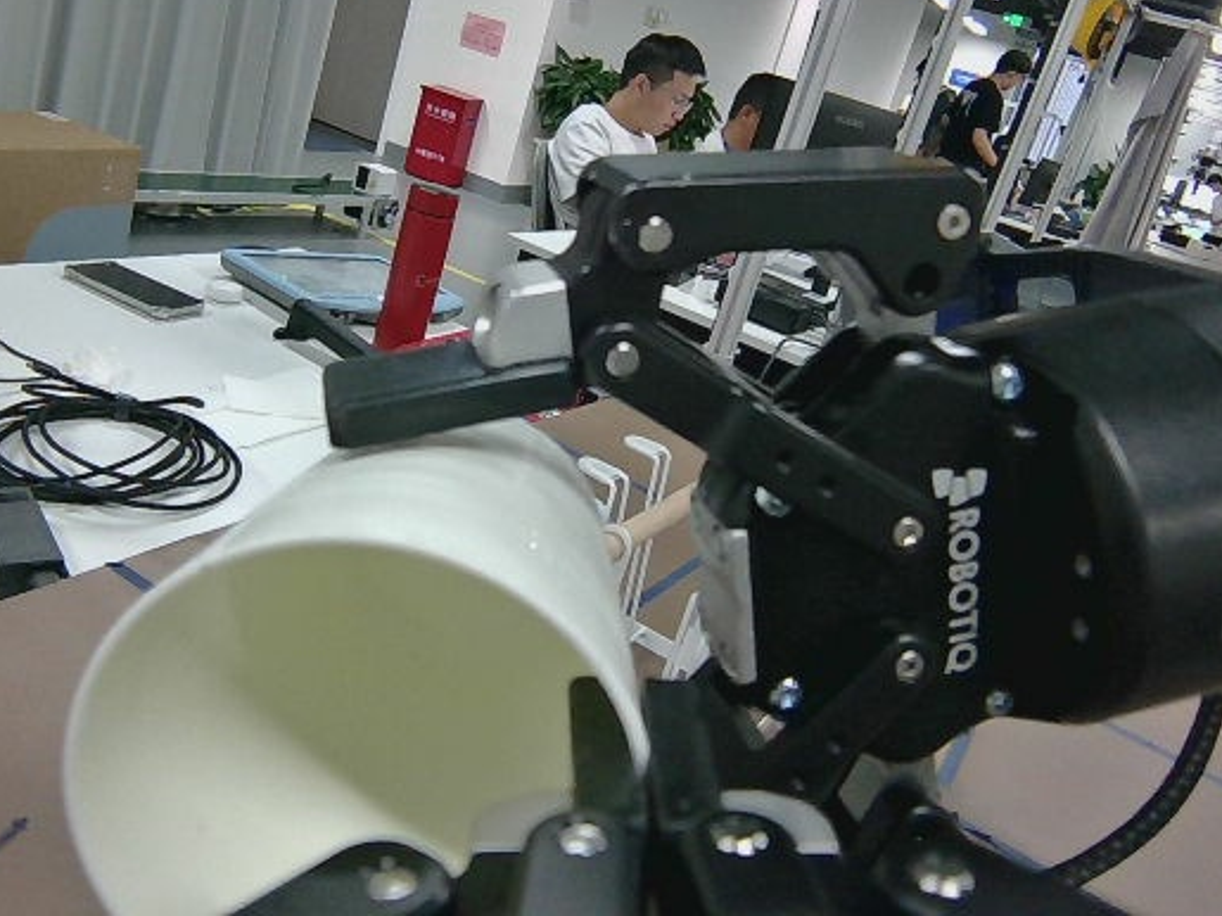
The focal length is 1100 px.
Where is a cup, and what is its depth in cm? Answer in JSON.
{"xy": [354, 668], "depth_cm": 19.7}
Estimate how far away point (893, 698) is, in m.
0.187
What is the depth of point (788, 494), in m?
0.173
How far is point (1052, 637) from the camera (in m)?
0.186
